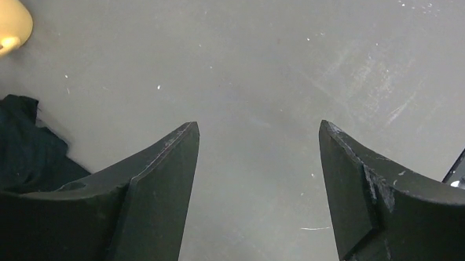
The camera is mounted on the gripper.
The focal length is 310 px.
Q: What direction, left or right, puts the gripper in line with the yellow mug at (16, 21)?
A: Left.
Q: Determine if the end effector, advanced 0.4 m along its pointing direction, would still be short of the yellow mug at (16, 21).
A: no
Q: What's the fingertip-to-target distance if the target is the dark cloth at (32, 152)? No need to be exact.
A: About 10 in.
